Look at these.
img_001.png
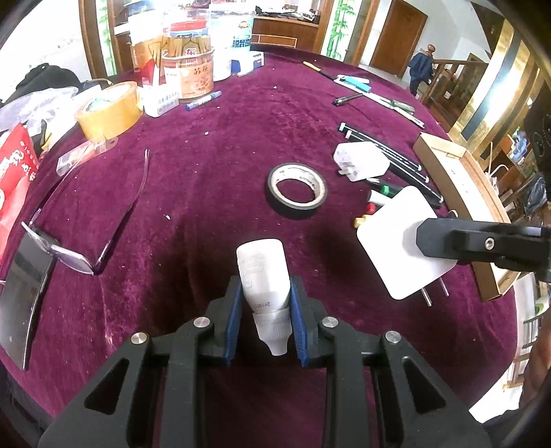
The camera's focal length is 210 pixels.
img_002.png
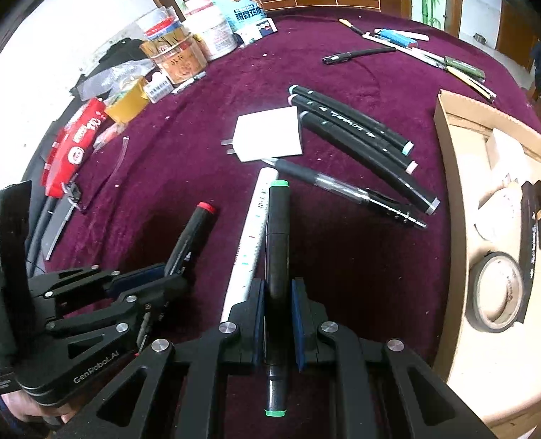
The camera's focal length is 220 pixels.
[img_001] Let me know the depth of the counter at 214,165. The camera is 21.9 cm from the counter at 214,165.
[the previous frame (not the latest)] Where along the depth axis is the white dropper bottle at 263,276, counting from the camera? Somewhere near 10.6 cm.
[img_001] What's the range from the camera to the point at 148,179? Roughly 20.0 cm from the viewpoint.
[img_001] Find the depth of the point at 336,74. 44.1 cm or so.
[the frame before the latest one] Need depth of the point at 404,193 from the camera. Roughly 9.4 cm.
